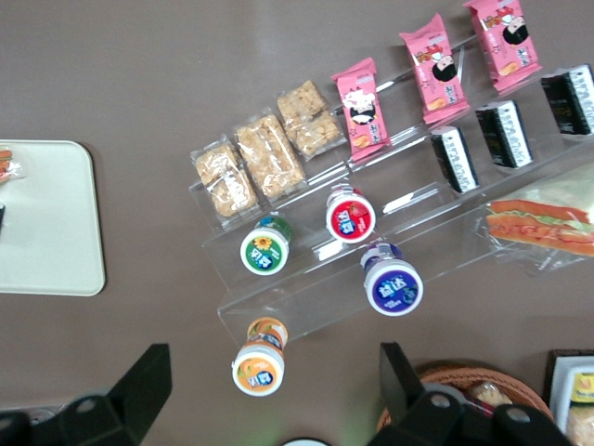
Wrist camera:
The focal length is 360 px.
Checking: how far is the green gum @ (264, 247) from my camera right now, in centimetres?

41.3

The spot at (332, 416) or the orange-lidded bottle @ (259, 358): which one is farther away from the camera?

spot at (332, 416)

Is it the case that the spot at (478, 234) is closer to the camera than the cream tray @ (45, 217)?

yes

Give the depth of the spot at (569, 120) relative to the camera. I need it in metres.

0.404

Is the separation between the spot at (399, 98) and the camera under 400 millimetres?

no

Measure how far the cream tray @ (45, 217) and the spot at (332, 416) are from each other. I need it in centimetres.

61.6

